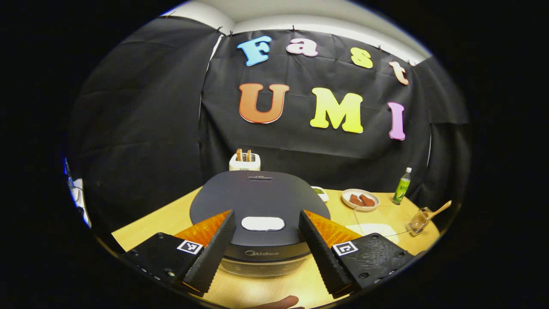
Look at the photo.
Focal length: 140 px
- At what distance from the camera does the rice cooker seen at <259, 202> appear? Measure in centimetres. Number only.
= 19.5
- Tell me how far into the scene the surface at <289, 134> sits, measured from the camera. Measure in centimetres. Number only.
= 74.4
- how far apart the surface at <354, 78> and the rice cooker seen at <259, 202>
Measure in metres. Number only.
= 0.939
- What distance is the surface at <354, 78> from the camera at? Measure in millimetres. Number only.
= 623
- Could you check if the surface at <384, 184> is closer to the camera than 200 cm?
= Yes
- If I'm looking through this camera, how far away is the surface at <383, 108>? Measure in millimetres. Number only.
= 610
